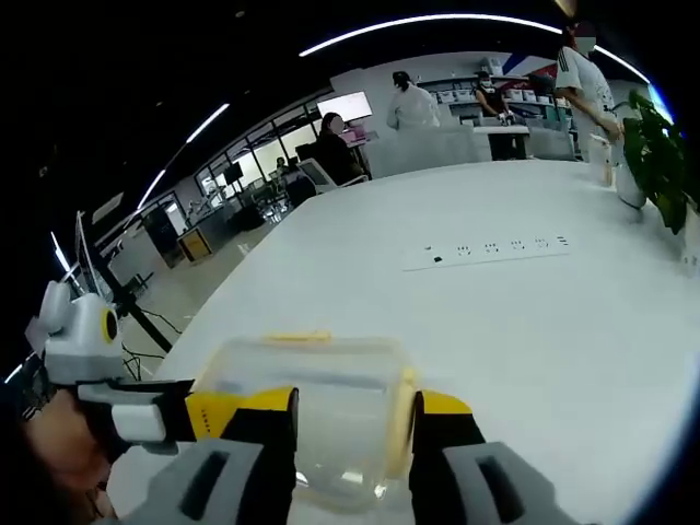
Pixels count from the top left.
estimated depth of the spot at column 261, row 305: 36.7 cm
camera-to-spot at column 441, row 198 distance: 47.8 cm
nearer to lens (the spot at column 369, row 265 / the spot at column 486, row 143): The spot at column 369, row 265
